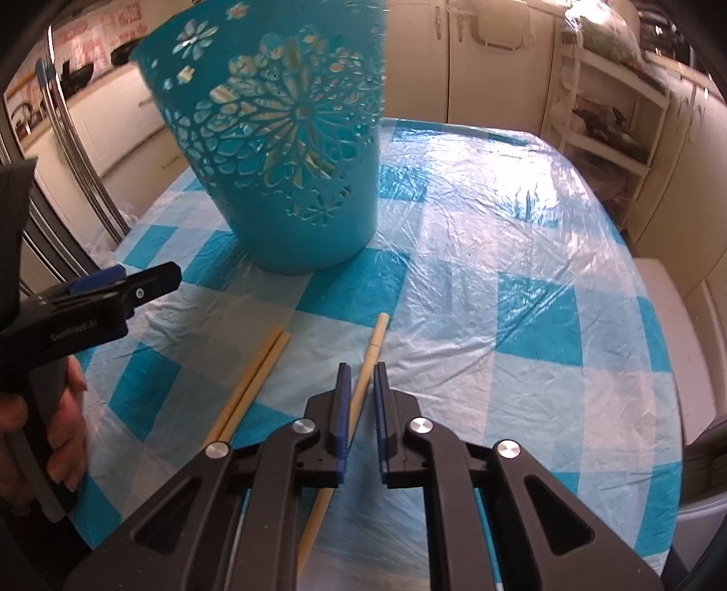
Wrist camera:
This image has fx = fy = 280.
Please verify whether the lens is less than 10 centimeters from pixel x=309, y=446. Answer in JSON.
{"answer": true}
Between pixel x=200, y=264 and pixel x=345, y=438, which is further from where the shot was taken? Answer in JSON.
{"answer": "pixel x=200, y=264"}
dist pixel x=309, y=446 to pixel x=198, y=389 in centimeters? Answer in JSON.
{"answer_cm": 9.5}
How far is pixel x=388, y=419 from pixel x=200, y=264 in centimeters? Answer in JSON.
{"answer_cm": 18.4}
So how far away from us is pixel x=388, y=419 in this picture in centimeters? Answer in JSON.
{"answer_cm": 8.4}
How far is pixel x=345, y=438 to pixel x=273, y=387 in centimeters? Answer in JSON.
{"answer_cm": 6.7}
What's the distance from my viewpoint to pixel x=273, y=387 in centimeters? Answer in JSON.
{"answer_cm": 13.1}
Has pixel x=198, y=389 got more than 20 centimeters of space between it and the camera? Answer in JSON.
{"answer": false}
